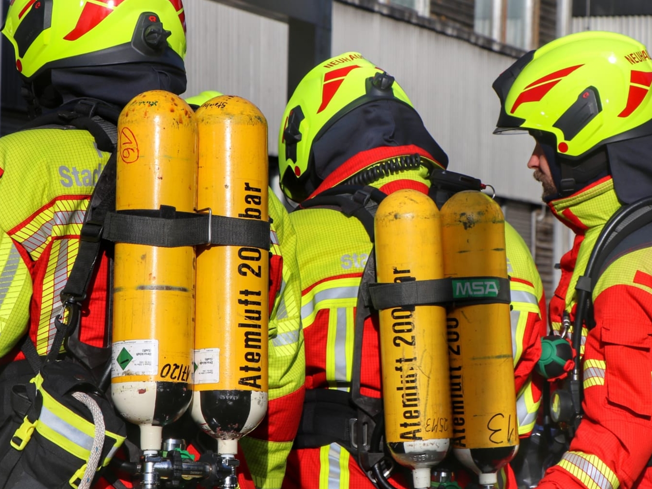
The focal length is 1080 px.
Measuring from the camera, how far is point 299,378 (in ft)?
9.53

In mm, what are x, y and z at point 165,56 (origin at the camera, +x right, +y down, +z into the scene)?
(-437, -513, 2961)

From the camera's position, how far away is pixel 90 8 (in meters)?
2.88

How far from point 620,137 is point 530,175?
12694mm

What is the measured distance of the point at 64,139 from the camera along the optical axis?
267cm

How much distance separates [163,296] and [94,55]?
81 cm

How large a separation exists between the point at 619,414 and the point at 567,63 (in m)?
1.23

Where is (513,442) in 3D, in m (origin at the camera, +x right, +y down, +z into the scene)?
(0.52, 0.54, 2.95)

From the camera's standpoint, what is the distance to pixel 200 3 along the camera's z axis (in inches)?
393

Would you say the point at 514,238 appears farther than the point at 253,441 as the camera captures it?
Yes

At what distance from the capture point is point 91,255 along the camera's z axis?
250 cm

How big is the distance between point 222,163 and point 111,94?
0.54m

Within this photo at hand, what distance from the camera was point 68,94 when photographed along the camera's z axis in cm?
292

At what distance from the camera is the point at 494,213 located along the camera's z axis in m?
2.94

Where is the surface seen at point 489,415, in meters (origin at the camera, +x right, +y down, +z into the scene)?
(0.44, 0.46, 2.90)

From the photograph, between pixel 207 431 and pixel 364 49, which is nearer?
pixel 207 431

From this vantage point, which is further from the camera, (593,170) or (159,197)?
(593,170)

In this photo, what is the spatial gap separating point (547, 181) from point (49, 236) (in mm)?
1802

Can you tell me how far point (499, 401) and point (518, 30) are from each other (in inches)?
573

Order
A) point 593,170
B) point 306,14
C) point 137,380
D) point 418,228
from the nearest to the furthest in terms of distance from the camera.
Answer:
point 137,380, point 418,228, point 593,170, point 306,14

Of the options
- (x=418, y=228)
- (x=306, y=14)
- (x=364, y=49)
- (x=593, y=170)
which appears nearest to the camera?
(x=418, y=228)

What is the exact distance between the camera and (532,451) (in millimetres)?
3530

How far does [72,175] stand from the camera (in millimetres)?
2617
